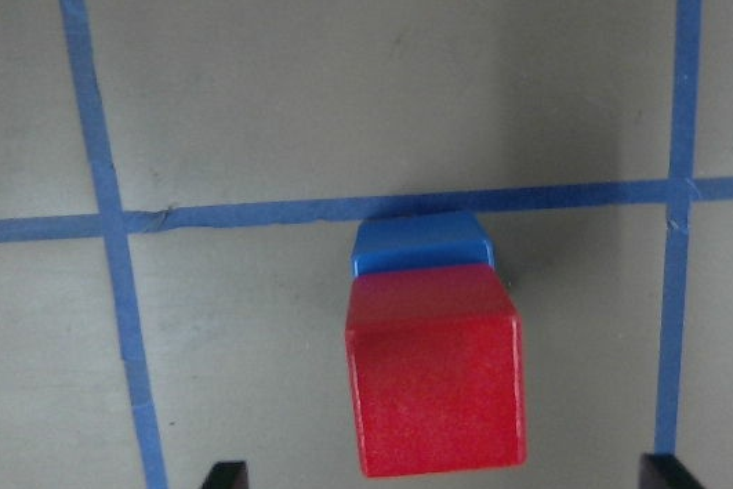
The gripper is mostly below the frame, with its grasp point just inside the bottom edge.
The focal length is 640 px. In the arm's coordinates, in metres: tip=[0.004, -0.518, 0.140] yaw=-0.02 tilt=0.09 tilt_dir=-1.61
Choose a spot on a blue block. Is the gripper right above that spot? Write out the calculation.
Blue block: at (446, 239)
Spot straight below the gripper: (434, 427)
Gap right in the image ~ 0.008 m
Gap up in the image ~ 0.046 m
Image right, in the arm's axes = (cos(yaw), sin(yaw)) = (cos(-0.02), sin(-0.02)) = (1.000, -0.020)
Image up, in the arm's axes = (-sin(yaw), cos(yaw)) = (0.020, 1.000)
Move = gap right * image right + gap up * image up = 0.008 * (1.000, -0.020) + 0.046 * (0.020, 1.000) = (0.009, 0.046) m
New position = tip + move = (0.004, -0.518) + (0.009, 0.046) = (0.013, -0.472) m
Length of the move = sqrt(0.009**2 + 0.046**2) = 0.047 m
Lined up (within 0.02 m)? 0.047 >= 0.02, so no
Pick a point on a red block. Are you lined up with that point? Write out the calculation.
Red block: at (434, 333)
Spot straight below the gripper: (434, 427)
Gap right in the image ~ 0.000 m
Gap up in the image ~ 0.029 m
Image right, in the arm's axes = (cos(yaw), sin(yaw)) = (cos(-0.02), sin(-0.02)) = (1.000, -0.020)
Image up, in the arm's axes = (-sin(yaw), cos(yaw)) = (0.020, 1.000)
Move = gap right * image right + gap up * image up = 0.000 * (1.000, -0.020) + 0.029 * (0.020, 1.000) = (0.001, 0.029) m
New position = tip + move = (0.004, -0.518) + (0.001, 0.029) = (0.005, -0.489) m
Length of the move = sqrt(0.001**2 + 0.029**2) = 0.029 m
Lined up (within 0.02 m)? 0.029 >= 0.02, so no
